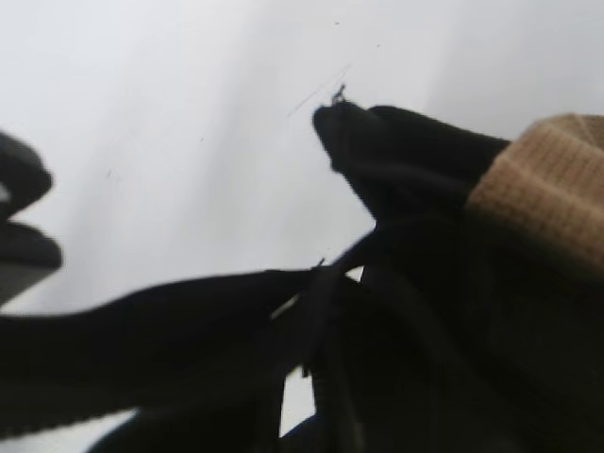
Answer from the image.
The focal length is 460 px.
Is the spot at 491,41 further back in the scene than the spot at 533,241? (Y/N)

Y.

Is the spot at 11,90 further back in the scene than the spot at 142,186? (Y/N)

Y.

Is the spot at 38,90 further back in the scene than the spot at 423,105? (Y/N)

Y.

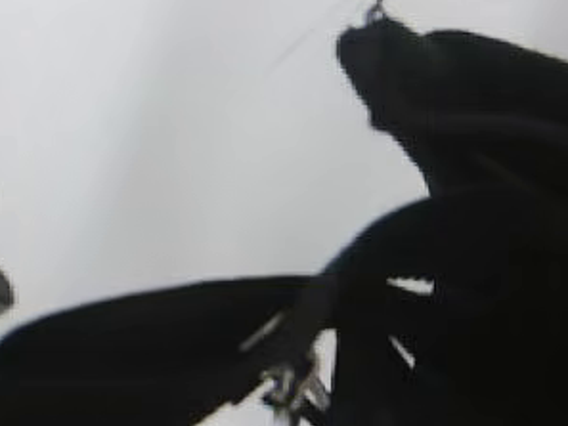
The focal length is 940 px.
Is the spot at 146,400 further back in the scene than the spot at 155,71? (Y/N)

N.

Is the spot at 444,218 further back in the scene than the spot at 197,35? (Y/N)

N.

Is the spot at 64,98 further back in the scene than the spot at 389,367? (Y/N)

Y.

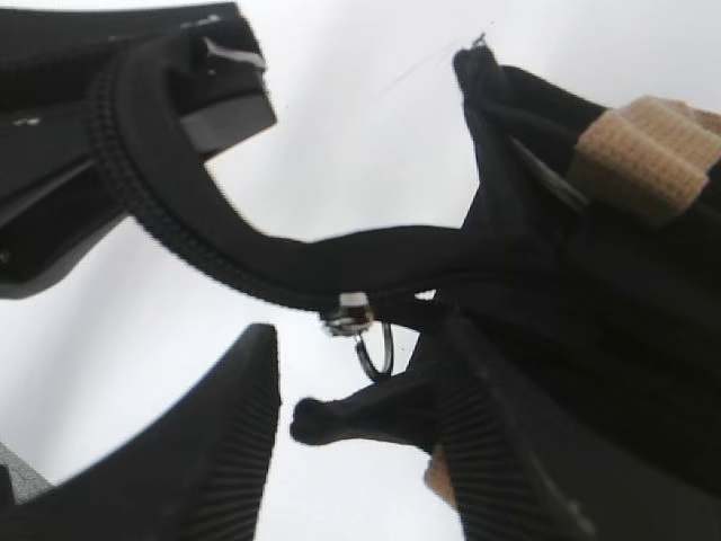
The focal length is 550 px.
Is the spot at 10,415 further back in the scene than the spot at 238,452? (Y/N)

Y.

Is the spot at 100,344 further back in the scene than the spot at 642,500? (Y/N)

Y.

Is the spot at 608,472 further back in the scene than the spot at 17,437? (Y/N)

N.

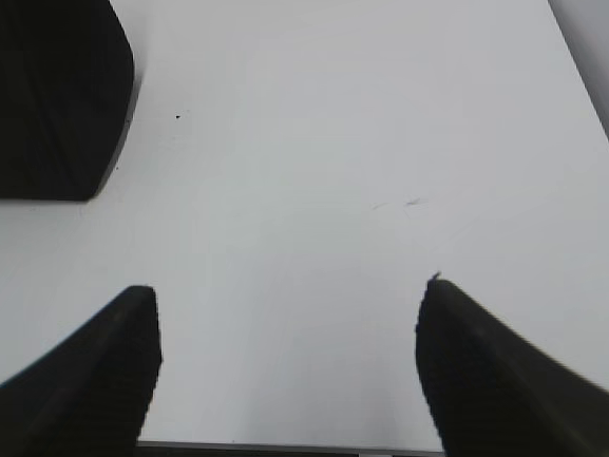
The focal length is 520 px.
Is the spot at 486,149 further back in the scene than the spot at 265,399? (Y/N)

Y.

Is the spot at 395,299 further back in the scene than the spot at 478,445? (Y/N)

Y.

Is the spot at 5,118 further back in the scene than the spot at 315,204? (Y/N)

N.

